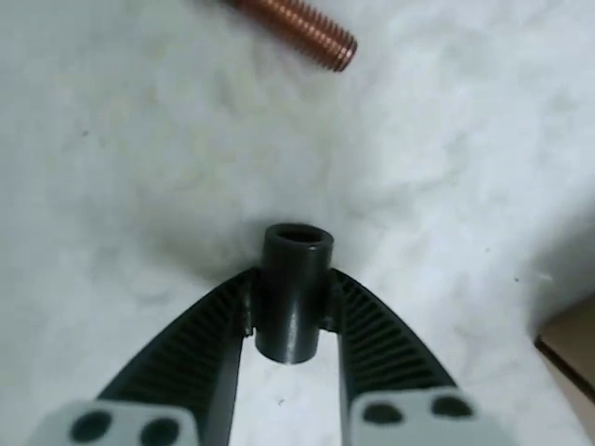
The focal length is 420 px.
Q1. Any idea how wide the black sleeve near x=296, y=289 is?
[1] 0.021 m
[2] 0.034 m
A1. 1

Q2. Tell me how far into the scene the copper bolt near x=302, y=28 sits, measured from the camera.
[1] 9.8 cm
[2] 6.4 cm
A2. 1

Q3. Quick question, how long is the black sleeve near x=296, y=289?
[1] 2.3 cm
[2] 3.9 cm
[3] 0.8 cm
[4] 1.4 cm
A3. 2

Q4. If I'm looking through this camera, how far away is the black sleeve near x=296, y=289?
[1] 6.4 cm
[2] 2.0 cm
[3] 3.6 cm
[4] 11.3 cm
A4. 4

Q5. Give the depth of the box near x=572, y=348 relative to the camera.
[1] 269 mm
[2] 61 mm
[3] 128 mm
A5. 3

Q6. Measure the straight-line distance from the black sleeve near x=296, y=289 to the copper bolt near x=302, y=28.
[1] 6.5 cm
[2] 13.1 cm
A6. 1

